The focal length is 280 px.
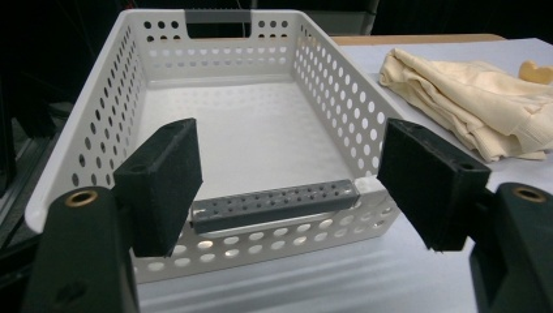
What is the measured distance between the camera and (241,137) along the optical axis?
0.951 feet

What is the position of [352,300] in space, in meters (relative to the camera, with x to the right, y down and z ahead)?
(0.048, 0.091, 0.179)

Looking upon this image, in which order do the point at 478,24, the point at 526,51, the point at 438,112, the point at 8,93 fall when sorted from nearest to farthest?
the point at 438,112
the point at 526,51
the point at 8,93
the point at 478,24

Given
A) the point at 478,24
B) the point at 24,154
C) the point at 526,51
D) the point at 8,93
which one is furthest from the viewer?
the point at 478,24

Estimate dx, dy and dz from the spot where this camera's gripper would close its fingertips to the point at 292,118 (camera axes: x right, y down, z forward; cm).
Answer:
(1.3, -3.9, 21.5)

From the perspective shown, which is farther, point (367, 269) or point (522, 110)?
point (522, 110)

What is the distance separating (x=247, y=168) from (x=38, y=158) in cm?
125.0

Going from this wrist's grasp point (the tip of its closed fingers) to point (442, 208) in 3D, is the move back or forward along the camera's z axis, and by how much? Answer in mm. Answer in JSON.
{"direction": "back", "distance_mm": 29}

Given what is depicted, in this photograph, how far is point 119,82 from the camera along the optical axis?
24.3cm

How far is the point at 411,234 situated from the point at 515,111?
171mm

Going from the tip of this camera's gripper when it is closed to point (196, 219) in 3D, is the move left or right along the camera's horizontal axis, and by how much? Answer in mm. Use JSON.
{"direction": "left", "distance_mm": 39}

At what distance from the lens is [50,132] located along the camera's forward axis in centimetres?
121.1

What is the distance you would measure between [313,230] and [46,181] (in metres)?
0.142

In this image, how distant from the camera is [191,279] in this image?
0.590 ft

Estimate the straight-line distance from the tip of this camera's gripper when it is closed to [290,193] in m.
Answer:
0.033

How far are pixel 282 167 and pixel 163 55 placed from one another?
0.686ft

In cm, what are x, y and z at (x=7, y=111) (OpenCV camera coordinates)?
(-93.7, -15.8, 97.8)

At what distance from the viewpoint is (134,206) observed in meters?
0.075

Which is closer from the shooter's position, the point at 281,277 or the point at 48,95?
the point at 281,277

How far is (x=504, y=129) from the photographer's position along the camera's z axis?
28.0cm

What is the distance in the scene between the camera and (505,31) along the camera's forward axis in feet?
4.155

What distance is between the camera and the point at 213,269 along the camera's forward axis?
182mm

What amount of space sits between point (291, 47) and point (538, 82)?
31.2cm

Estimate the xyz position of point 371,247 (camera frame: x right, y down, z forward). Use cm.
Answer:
(6.9, 6.7, 20.9)

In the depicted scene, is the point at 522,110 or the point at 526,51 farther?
the point at 526,51

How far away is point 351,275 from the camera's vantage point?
0.626ft

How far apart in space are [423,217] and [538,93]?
0.372 m
